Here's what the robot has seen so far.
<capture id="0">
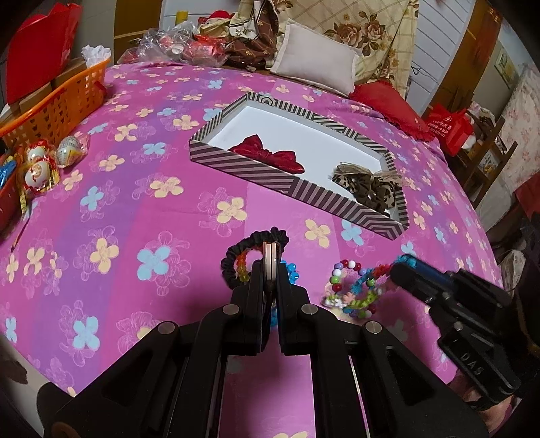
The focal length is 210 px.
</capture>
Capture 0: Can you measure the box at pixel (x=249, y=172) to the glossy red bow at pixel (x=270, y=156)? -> The distance is about 4.4 centimetres.
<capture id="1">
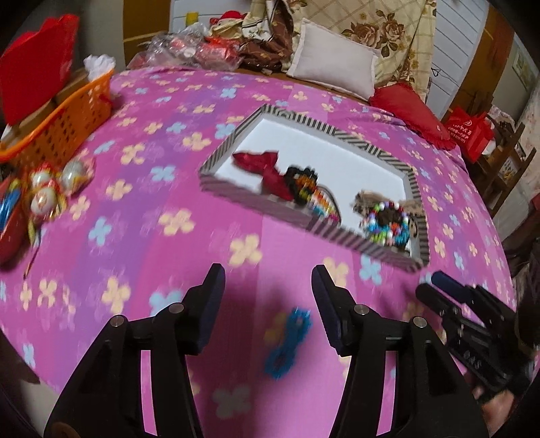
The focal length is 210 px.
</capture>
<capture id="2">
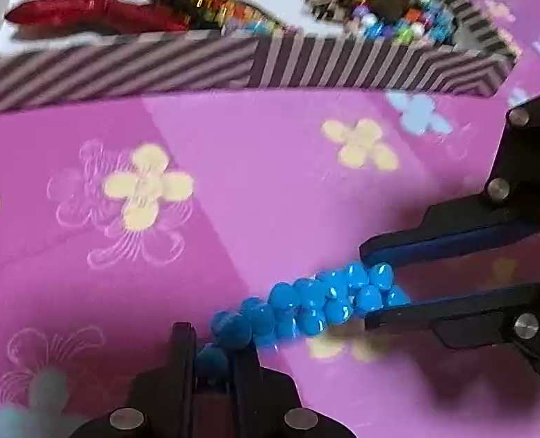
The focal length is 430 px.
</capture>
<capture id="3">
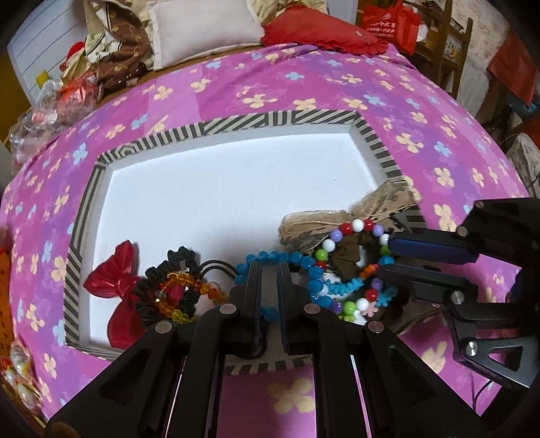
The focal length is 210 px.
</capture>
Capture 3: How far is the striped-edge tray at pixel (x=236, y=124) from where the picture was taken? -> 21.0 centimetres or so.
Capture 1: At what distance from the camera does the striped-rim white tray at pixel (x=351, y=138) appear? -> Estimated at 35.6 centimetres.
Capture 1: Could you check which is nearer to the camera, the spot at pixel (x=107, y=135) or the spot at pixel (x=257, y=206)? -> The spot at pixel (x=257, y=206) is closer to the camera.
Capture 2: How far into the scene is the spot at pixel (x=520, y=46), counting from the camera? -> Close to 33.7 centimetres.
